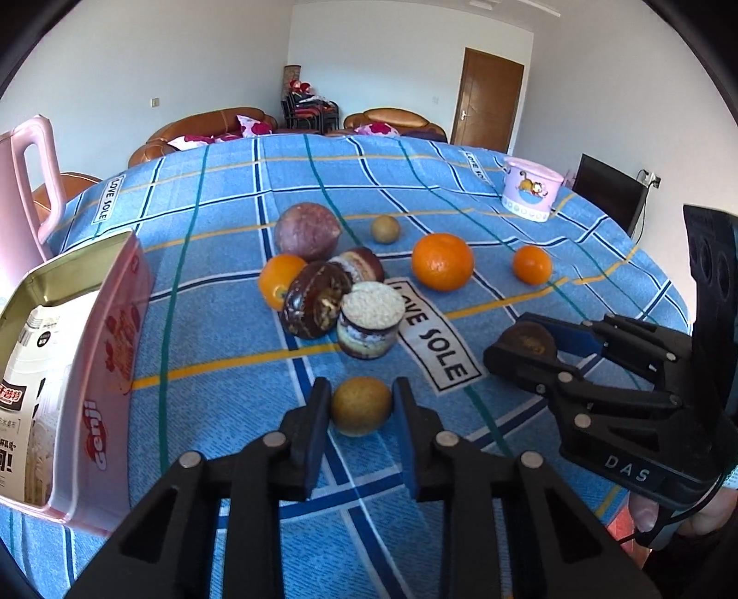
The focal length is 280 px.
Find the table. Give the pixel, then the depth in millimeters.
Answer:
(473, 426), 123 millimeters

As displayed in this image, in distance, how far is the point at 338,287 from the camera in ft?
0.478

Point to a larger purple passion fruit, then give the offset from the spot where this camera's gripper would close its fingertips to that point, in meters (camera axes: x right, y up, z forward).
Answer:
[307,233], offset (-0.036, 0.090, 0.053)

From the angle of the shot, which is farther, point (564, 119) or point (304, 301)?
point (564, 119)

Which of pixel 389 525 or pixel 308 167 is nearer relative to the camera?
pixel 389 525

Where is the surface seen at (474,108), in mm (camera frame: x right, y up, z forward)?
(1644, 3006, 3022)

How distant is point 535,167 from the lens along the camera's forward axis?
343 millimetres

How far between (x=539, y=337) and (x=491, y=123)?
4.501 metres

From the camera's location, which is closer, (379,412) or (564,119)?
(379,412)

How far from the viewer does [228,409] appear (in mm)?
118

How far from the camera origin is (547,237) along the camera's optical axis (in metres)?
0.322

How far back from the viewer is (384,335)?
13.9cm

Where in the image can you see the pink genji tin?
(116, 369)

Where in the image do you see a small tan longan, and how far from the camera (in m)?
[361,406], 0.106 m

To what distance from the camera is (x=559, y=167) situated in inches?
95.24

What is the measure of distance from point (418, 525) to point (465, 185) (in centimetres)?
46.8

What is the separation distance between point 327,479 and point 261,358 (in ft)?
0.238

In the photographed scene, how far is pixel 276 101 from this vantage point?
301.0 cm

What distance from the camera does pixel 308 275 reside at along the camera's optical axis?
13.9cm

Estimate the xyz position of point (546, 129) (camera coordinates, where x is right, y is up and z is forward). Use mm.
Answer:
(2404, 2403, 2450)

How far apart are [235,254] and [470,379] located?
0.197 m
